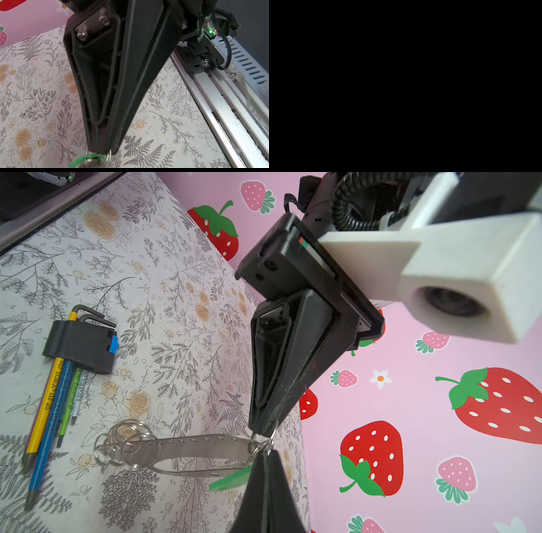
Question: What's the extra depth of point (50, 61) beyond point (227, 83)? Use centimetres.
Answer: About 10.4 cm.

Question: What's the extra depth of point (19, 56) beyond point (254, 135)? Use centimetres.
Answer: About 20.3 cm.

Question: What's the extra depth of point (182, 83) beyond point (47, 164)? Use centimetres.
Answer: About 8.9 cm.

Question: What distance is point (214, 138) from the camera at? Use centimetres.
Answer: 33.5 cm or so.

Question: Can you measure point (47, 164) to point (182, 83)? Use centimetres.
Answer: Just about 31.4 cm.

